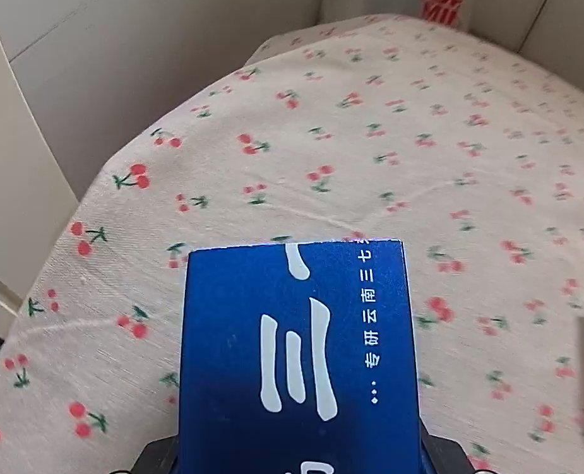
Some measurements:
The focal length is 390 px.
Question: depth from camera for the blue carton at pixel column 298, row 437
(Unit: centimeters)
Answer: It's about 7.7 cm away.

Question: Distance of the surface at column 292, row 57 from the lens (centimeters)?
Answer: Maybe 26.2 cm.

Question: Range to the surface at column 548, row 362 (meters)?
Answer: Roughly 0.153 m from the viewpoint.

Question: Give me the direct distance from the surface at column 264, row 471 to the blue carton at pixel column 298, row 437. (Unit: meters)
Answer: ~0.011 m

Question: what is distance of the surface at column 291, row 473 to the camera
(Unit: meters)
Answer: About 0.073 m from the camera.

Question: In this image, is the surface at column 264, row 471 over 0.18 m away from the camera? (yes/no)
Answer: no

